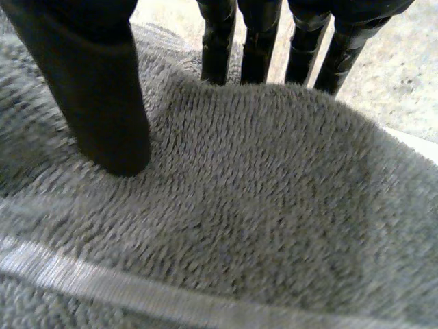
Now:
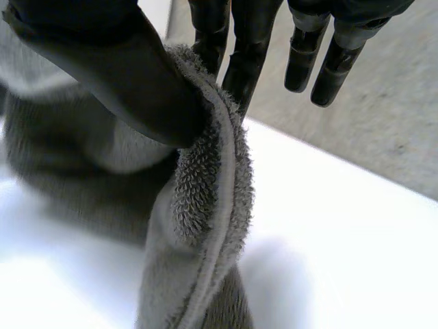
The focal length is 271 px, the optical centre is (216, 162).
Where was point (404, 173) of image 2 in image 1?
[415, 119]
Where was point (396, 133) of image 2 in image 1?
[403, 62]
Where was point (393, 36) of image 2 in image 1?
out of view
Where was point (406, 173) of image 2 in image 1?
[418, 117]
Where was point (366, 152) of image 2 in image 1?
[362, 95]
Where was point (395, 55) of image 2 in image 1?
out of view
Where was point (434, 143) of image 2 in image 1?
out of view
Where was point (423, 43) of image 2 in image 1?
out of view
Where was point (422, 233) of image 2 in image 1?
out of view
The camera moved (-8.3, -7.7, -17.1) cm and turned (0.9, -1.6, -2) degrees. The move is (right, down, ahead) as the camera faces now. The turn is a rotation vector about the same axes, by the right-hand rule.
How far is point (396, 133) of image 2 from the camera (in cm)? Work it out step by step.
Same point in image 1: (403, 62)
Lens distortion: small
Without the rotation = (403, 62) rotated by (-0.9, 1.6, 2) degrees = (417, 72)
Disparity in y = 72 - 133 = -61 px
Pixels from centre = 72 - 162 = -90 px
Depth = (focal length * move down - pixels from centre * move ahead) / disparity = (271 * (-7.7) - (-90) * (-17.1)) / (-61) = (-2086.7 - 1539) / (-61) = -3625.7 / (-61) = 59.4 cm
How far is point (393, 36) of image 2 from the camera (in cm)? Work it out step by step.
Same point in image 1: out of view, so can't triangulate
Depth ~ 55.5 cm
